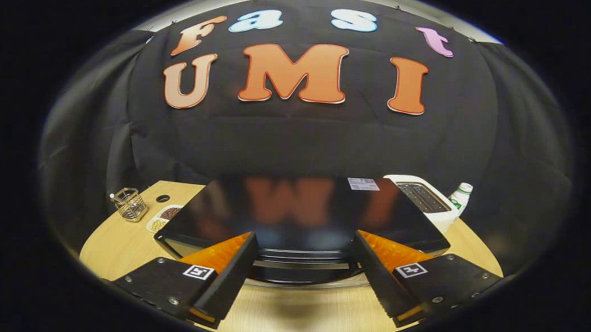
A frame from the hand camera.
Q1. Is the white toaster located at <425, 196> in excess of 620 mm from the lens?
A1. no

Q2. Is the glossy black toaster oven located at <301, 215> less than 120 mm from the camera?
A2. no

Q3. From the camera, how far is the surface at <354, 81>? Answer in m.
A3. 0.584 m

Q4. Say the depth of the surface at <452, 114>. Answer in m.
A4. 0.553 m

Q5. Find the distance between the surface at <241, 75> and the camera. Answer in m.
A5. 0.630 m

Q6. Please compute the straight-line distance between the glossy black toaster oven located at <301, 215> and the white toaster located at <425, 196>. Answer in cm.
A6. 33.2 cm

